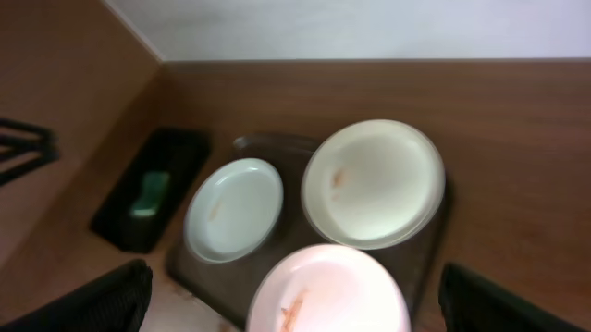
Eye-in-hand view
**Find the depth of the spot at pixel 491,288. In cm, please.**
about 7.3 centimeters

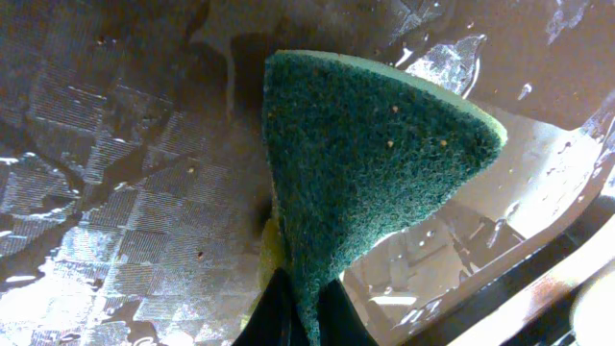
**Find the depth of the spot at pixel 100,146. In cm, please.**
about 7.3 centimeters

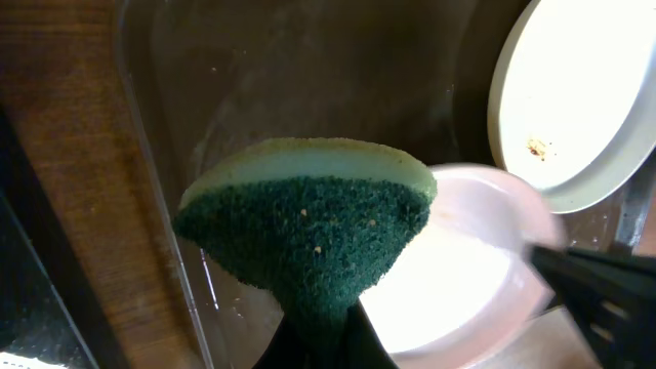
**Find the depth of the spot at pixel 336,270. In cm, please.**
about 7.3 centimeters

